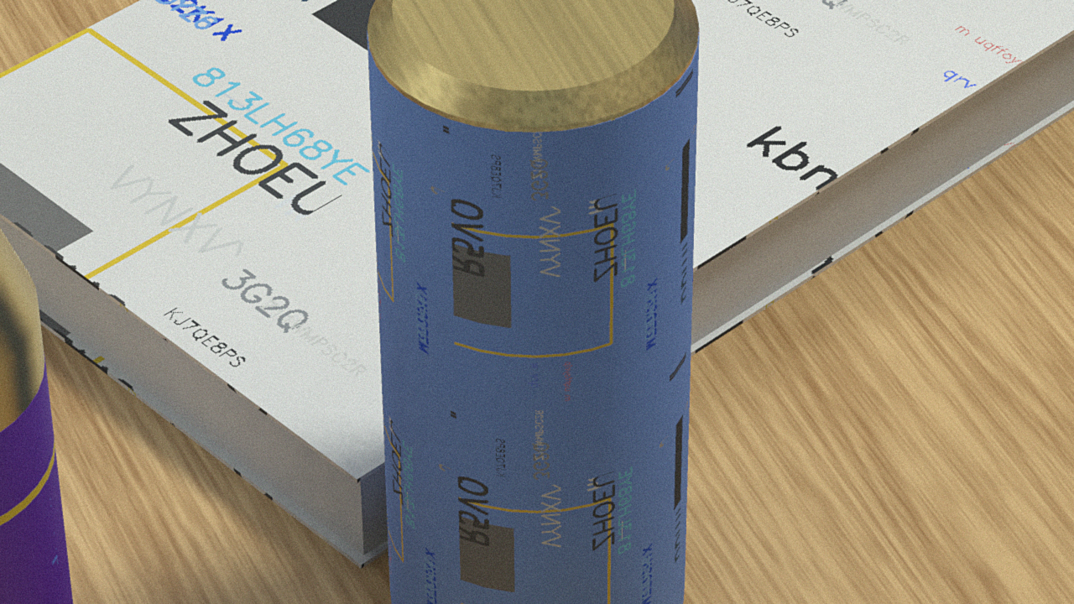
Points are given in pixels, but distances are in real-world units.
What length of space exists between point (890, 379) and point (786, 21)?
0.091 metres

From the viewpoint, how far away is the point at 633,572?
677mm

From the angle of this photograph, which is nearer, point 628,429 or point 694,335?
point 628,429

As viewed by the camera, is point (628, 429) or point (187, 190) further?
point (187, 190)

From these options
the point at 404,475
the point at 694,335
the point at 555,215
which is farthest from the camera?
the point at 694,335

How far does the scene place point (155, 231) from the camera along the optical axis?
2.487 feet

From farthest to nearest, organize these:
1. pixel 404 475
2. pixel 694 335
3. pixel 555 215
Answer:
pixel 694 335 > pixel 404 475 > pixel 555 215

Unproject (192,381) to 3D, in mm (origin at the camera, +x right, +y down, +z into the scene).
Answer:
(-65, 15, 739)

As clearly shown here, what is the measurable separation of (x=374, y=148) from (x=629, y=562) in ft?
0.297

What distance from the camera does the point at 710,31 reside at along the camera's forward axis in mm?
807

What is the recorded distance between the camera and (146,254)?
2.469 ft

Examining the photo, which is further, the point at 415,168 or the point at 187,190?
the point at 187,190

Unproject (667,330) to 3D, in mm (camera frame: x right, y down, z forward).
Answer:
(22, 5, 649)

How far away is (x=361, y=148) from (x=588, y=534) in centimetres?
13.9

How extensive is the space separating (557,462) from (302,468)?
0.275ft

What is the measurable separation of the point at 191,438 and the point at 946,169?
16.7 centimetres

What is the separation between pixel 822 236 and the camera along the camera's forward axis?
779mm

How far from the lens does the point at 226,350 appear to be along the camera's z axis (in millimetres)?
731

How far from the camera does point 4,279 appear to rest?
0.626 meters

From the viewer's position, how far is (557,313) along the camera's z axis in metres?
0.632

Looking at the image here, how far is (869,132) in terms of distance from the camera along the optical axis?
0.781m

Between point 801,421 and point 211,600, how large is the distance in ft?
0.392

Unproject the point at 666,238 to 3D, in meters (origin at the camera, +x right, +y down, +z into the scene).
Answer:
(0.021, -0.010, 0.635)
